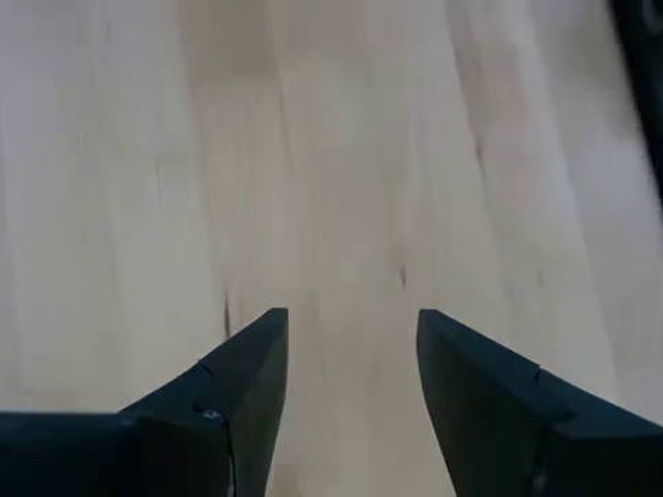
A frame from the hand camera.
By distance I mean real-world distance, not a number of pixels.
Now find how far the spot at (596,152) is from the spot at (236,75). Answer in a sentence.
Answer:
Measured in 3D, the distance from the spot at (236,75) to the spot at (596,152) is 0.196 m.
Now determine: the spot at (589,42) or the spot at (122,240), which is farther from the camera? Answer in a sentence.
Answer:
From the camera's viewpoint, the farther of the spot at (589,42) and the spot at (122,240) is the spot at (589,42).
How far from the spot at (127,280) is the spot at (122,240)? Answer in a sentence.
Answer:
Measured in 3D, the distance from the spot at (122,240) to the spot at (127,280) is 0.020 m.
Say the depth of the spot at (596,152). Answer in a sentence.
Answer:
The image puts the spot at (596,152) at a depth of 0.250 m.
